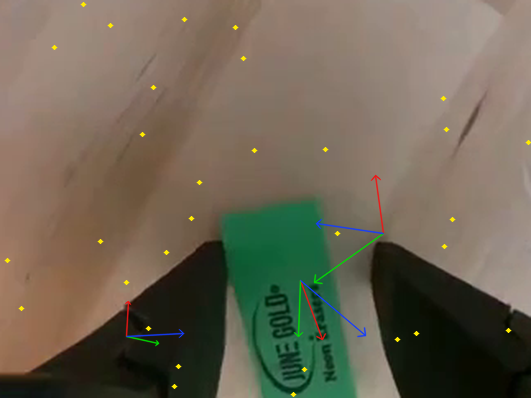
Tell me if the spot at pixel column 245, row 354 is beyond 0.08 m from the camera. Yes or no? yes
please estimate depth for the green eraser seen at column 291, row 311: roughly 0.101 m
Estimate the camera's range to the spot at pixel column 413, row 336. roughly 0.088 m
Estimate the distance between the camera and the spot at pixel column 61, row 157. roughly 0.089 m
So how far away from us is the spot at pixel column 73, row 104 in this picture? roughly 0.087 m
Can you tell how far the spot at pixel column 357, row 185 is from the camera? roughly 0.094 m
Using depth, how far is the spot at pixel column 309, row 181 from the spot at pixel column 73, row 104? roughly 0.042 m
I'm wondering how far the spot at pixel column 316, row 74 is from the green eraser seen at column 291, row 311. roughly 0.044 m
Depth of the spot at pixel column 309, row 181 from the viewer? roughly 0.093 m
